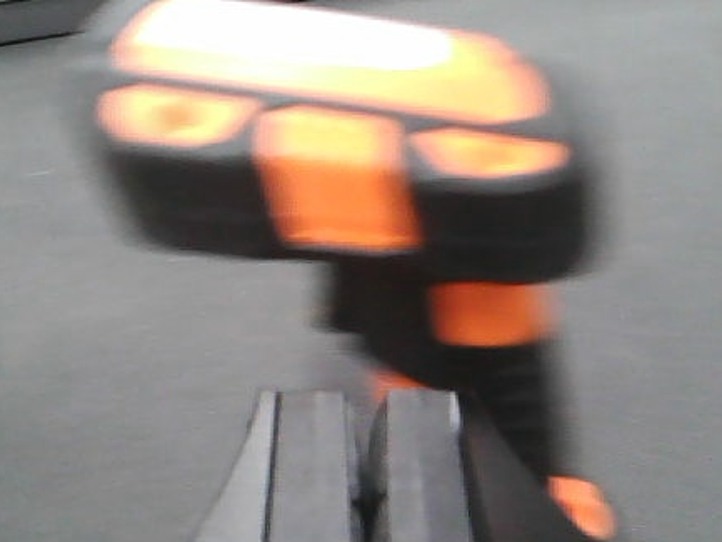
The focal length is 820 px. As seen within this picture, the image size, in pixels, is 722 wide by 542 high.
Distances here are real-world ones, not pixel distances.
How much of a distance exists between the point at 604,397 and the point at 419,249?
0.181 meters

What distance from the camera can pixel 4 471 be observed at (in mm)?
341

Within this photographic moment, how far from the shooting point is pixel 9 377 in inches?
15.42

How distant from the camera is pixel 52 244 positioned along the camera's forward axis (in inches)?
19.28

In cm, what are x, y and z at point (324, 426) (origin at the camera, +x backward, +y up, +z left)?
(-10.8, -2.0, 0.5)

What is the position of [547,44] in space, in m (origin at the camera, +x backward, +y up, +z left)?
(-0.610, 0.170, -0.140)

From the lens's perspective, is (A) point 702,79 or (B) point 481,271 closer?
(B) point 481,271

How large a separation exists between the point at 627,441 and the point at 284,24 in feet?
0.655

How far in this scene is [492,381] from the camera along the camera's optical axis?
203 millimetres

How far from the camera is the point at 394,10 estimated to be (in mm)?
728

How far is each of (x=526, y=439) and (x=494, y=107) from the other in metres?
0.095

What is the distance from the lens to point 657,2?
2.098ft

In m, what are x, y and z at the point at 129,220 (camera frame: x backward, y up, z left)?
(-0.162, 0.010, 0.046)

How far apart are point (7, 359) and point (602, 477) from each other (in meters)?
0.279

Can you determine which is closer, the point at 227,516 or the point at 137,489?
the point at 227,516

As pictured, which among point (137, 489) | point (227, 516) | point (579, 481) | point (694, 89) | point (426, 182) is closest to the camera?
point (227, 516)

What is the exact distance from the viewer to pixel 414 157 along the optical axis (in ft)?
0.513

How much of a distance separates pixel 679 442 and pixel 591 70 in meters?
0.336

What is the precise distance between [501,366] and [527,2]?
0.560m

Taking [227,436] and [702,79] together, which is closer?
[227,436]

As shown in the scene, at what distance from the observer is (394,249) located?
0.165m

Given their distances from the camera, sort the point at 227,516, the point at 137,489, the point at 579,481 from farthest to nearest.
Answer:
the point at 137,489 → the point at 579,481 → the point at 227,516

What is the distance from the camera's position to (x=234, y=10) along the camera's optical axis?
0.604 ft
